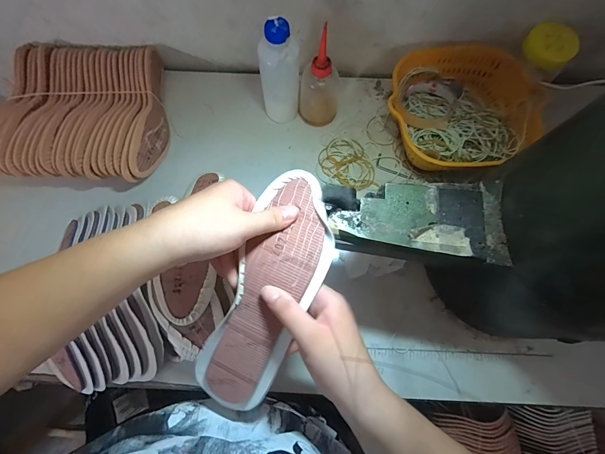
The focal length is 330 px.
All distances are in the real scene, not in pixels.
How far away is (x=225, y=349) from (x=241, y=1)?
46.7 centimetres

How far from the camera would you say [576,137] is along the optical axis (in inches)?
11.45

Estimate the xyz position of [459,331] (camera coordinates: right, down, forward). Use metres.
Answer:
(0.224, 0.149, 0.469)

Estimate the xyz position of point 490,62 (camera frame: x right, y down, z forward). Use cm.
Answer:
(29.6, -25.9, 51.7)

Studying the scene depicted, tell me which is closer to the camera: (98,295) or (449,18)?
(98,295)

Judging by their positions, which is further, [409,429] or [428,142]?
[428,142]

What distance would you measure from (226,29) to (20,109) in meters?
0.33

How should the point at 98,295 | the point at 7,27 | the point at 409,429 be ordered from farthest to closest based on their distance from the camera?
the point at 7,27 > the point at 409,429 > the point at 98,295

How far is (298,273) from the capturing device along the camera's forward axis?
303mm

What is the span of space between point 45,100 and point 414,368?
67.4cm

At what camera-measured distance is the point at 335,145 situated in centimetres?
54.4

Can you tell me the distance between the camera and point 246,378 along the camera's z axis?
0.32 metres

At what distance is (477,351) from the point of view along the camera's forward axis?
1.523 feet

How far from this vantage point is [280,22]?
1.332 feet

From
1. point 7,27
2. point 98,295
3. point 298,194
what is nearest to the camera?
point 98,295

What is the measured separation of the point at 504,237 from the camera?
316 millimetres

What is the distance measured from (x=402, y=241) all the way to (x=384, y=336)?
207 millimetres

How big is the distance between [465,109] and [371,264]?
0.899ft

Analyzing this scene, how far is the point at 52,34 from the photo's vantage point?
0.53 m

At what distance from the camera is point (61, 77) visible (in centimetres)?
52.1

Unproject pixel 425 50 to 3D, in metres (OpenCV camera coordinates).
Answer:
(0.191, -0.275, 0.511)

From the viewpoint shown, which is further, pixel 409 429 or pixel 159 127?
pixel 159 127

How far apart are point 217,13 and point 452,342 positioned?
589 mm
